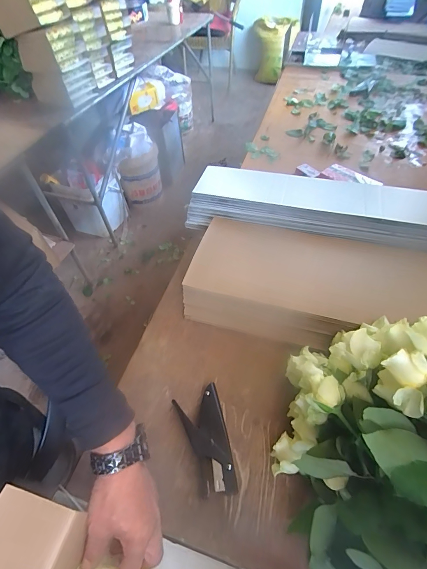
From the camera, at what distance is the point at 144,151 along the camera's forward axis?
1738mm

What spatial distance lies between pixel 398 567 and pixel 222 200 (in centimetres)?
64.4

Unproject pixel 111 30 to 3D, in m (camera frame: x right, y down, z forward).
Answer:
(-0.428, -1.069, 1.291)

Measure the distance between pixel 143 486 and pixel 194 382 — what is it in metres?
0.21

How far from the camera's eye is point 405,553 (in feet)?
0.99

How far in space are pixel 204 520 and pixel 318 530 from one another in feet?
0.48

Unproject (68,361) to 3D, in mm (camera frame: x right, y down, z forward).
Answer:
(-157, 83, 332)

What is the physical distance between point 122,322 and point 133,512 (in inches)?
48.49

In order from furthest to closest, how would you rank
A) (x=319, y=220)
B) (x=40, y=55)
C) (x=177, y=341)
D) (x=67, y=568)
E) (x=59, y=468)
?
1. (x=40, y=55)
2. (x=319, y=220)
3. (x=177, y=341)
4. (x=59, y=468)
5. (x=67, y=568)

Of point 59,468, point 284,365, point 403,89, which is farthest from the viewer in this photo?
point 403,89

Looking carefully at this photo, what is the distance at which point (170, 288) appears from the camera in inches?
25.31

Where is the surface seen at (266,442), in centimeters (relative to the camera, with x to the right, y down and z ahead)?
(8.1, 24.3, 47.2)

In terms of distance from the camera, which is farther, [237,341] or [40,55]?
[40,55]

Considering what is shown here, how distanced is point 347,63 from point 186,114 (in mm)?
1218

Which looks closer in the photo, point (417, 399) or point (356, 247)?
point (417, 399)

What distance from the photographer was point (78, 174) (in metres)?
1.53

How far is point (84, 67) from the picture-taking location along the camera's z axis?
1212 mm

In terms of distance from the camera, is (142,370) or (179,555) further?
(142,370)

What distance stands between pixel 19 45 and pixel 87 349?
1318mm

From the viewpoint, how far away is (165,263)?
1.65 meters

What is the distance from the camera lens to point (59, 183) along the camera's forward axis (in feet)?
5.05

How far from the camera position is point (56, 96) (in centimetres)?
120.3

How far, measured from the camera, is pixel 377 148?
1040 mm
